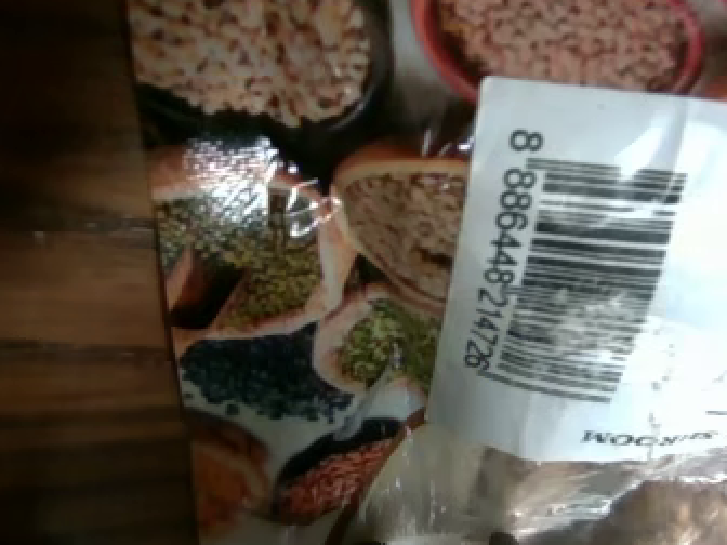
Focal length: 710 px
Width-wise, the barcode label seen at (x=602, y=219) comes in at 1.4 cm.
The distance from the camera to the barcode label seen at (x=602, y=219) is 6.6 cm.
